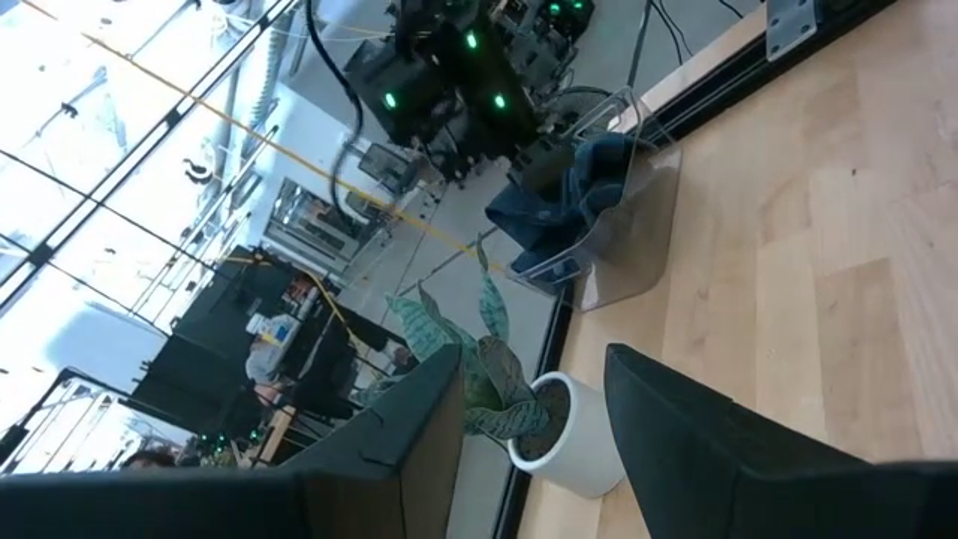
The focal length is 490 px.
[request] how much up/down does the arm need to go, in the gripper frame, to face the potted plant straight on
[reply] down by 21.2 centimeters
[request] How far ahead along the tool axis is the potted plant from the TCP?
[reply] 26.6 centimeters
[request] How far do the fingertips need to slide left or right to match up with the potted plant?
[reply] right by 4.6 centimeters
